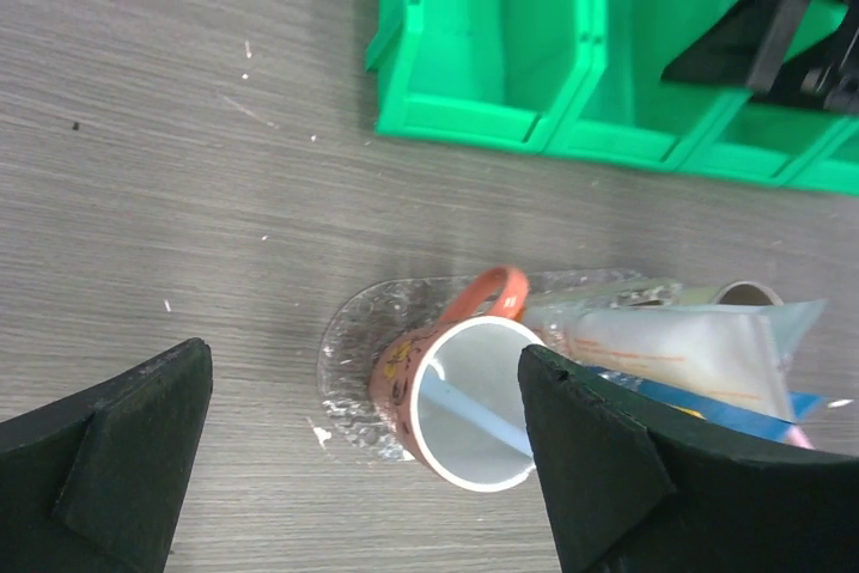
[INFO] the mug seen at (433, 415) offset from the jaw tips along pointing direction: 2 inches
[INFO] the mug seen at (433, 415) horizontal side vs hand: Right
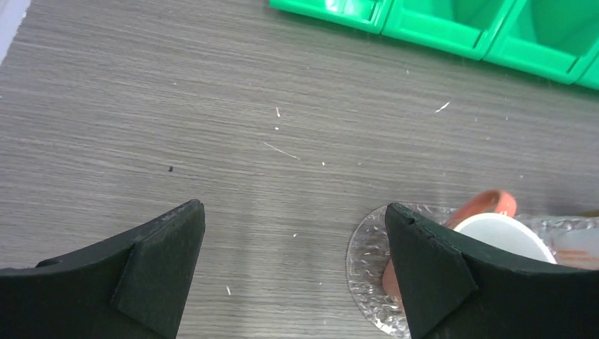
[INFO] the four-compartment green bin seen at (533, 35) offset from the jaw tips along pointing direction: 11 inches
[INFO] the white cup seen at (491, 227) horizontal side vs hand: Right
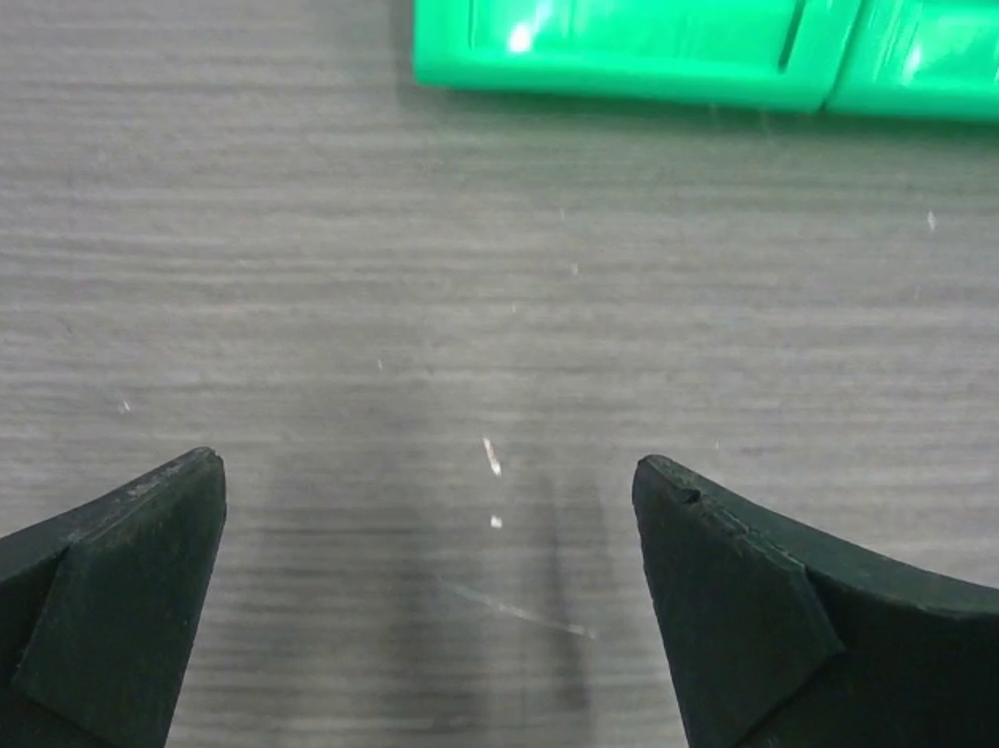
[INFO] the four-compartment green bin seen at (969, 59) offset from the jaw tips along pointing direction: 4 inches
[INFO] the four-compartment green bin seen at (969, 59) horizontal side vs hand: Right
